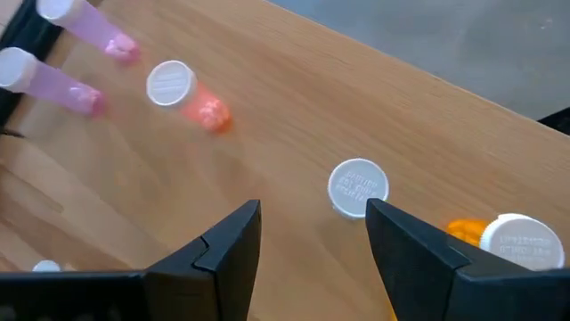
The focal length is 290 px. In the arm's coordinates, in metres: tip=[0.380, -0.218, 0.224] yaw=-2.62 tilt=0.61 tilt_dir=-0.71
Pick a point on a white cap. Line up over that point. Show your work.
White cap: at (517, 237)
Spot straight below the gripper: (334, 215)
Gap right in the picture ≈ 0.076 m
Gap up in the picture ≈ -0.010 m
Picture right, in the arm's axes = (cos(yaw), sin(yaw)) = (cos(-2.62), sin(-2.62)) = (-0.867, -0.498)
Picture up, in the arm's axes = (-sin(yaw), cos(yaw)) = (0.498, -0.867)
Move = gap right × picture right + gap up × picture up = 0.076 × (-0.867, -0.498) + (-0.010) × (0.498, -0.867) = (-0.071, -0.029) m
New position = tip + move = (0.380, -0.218) + (-0.071, -0.029) = (0.309, -0.247) m
Length of the move = √((-0.071)² + (-0.029)²) = 0.077 m
Lined up to begin with (within 0.02 m)? 0.077 ≥ 0.02, so no
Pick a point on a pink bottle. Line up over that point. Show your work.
Pink bottle: at (28, 77)
Spot straight below the gripper: (334, 215)
Gap right in the picture ≈ -0.179 m
Gap up in the picture ≈ 0.082 m
Picture right, in the arm's axes = (cos(yaw), sin(yaw)) = (cos(-2.62), sin(-2.62)) = (-0.867, -0.498)
Picture up, in the arm's axes = (-sin(yaw), cos(yaw)) = (0.498, -0.867)
Move = gap right × picture right + gap up × picture up = -0.179 × (-0.867, -0.498) + 0.082 × (0.498, -0.867) = (0.196, 0.018) m
New position = tip + move = (0.380, -0.218) + (0.196, 0.018) = (0.576, -0.200) m
Length of the move = √(0.196² + 0.018²) = 0.197 m
Lined up to begin with (within 0.02 m)? 0.197 ≥ 0.02, so no
